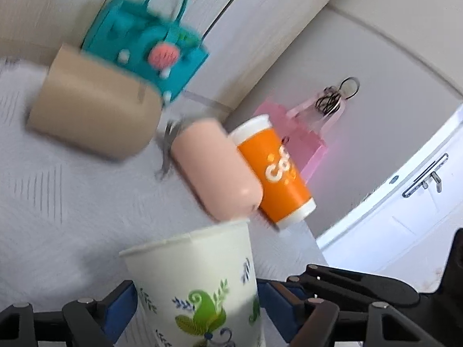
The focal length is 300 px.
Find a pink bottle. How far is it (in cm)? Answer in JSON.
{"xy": [215, 169], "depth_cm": 28.4}
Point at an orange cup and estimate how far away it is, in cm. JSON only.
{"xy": [275, 169], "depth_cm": 35.2}
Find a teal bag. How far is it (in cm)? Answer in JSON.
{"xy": [147, 54], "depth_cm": 64.3}
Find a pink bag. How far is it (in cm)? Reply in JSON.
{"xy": [298, 130], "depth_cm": 90.3}
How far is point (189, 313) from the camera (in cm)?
12.3
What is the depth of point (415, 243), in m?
1.203
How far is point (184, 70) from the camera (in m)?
0.708
